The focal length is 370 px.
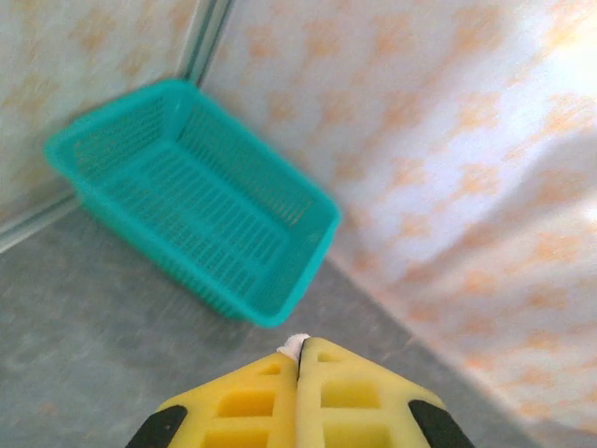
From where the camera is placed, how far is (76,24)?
365 mm

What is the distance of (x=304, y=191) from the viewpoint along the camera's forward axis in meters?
0.601

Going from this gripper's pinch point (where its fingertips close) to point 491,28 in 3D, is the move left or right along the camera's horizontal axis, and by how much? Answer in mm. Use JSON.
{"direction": "right", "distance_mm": 215}

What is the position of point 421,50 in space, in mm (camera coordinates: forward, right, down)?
(442, 154, -211)

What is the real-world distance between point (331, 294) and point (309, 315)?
68mm

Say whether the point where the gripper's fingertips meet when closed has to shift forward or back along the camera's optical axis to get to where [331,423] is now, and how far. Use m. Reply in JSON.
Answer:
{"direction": "back", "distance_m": 0.036}

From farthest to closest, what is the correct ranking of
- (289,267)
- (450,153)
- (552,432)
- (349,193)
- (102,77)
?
1. (552,432)
2. (349,193)
3. (289,267)
4. (450,153)
5. (102,77)

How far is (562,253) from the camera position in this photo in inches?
19.69

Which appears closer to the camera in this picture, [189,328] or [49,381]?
[49,381]

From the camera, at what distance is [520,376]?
65.6cm

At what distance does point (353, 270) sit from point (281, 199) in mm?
194

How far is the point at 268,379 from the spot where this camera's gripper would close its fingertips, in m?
0.022

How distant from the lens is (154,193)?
0.568 meters

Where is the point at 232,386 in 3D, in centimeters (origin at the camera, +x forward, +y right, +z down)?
(7.1, -1.2, 3.2)

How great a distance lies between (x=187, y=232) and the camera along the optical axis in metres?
0.560

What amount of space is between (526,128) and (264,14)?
371mm

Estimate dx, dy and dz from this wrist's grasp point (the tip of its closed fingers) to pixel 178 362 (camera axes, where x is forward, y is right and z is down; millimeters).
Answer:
(368, -147, 139)

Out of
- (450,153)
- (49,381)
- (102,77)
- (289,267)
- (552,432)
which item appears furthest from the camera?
(552,432)

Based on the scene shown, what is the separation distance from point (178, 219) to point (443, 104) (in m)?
0.409

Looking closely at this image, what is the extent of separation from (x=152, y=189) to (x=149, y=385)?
0.287 m

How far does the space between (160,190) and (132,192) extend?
0.042 meters

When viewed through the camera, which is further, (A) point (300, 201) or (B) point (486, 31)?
(A) point (300, 201)

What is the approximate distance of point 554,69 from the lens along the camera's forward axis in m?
0.394

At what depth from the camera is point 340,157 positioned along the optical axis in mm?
577

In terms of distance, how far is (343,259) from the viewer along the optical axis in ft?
2.247

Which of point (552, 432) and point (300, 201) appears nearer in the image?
point (300, 201)

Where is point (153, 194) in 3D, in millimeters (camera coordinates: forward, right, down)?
(566, -217, -47)
